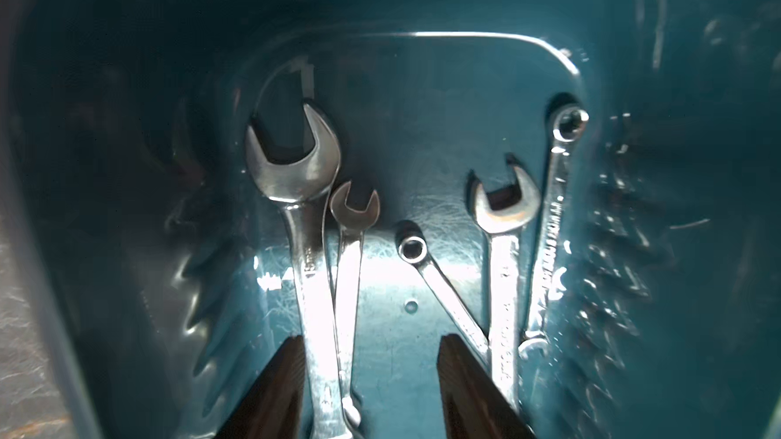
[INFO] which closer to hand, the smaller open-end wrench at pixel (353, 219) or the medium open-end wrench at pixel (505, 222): the smaller open-end wrench
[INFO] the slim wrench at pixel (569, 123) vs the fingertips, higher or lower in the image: higher
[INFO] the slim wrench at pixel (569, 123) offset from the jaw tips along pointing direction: 4.7 cm
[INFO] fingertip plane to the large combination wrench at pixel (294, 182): 3.6 cm
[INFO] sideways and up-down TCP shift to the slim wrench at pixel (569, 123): right by 7.5 cm / up by 5.6 cm
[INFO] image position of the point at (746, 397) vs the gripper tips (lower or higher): lower
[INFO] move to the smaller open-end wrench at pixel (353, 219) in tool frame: left by 0.7 cm / up by 2.3 cm / forward by 3.5 cm
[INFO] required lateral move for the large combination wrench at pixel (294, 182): left
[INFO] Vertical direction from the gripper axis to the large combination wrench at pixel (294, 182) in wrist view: up
